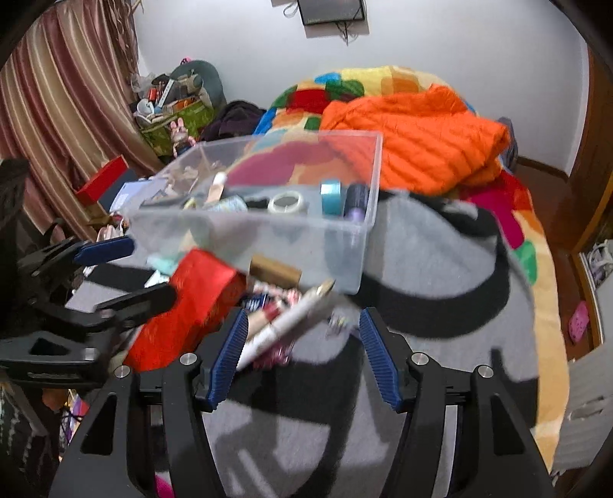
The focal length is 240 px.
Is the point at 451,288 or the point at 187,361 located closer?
the point at 187,361

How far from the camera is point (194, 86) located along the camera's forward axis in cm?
133.2

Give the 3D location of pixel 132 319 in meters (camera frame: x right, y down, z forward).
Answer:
(-0.088, 0.034, 0.097)

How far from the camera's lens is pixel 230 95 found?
152.1 centimetres

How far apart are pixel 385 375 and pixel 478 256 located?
0.172 meters

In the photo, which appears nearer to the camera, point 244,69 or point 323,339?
point 323,339

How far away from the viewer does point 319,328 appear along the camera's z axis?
0.543ft

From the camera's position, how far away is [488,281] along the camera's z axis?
0.158 metres

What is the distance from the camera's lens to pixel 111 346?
0.250 ft

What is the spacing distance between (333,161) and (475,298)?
0.210 metres

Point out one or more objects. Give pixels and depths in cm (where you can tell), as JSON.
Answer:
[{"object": "orange quilt", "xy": [421, 145], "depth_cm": 38.6}, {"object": "white pen", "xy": [290, 318], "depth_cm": 15.2}, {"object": "wall screen", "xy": [331, 12]}]

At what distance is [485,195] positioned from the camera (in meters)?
0.384

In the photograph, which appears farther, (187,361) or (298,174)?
(298,174)

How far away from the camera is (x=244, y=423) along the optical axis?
12.1cm

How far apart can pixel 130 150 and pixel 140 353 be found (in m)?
1.916

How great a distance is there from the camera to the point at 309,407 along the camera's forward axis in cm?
12.6

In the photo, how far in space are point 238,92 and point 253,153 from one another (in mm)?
1717

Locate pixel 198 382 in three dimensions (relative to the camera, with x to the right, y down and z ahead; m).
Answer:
(-0.035, 0.043, 0.066)
